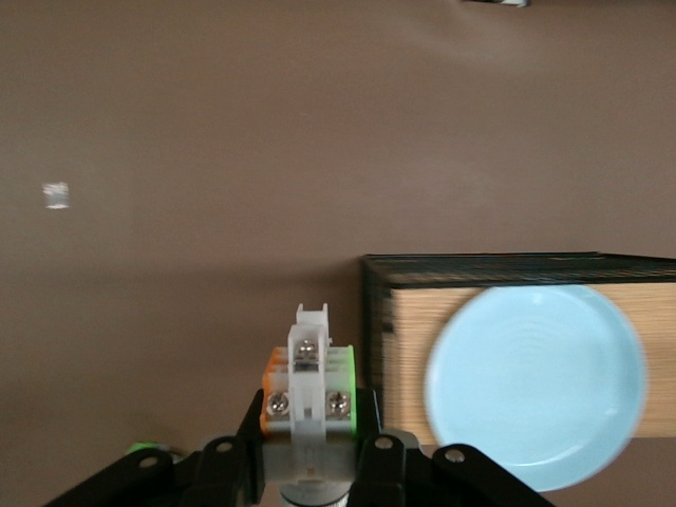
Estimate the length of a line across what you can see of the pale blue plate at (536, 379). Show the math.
Physical span ≈ 18.8 cm
Opposite edges: (442, 331), (636, 424)
Span in the image = √((636 − 442)² + (424 − 331)²) = 215 px
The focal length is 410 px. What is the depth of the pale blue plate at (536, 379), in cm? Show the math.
Depth = focal length × physical span / span in the image = 410 × 18.8 / 215 = 35.9 cm
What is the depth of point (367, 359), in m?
0.505
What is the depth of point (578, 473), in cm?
34.9
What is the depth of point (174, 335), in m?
0.507
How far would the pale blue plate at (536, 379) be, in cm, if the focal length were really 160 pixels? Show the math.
Depth = focal length × physical span / span in the image = 160 × 18.8 / 215 = 14.0 cm
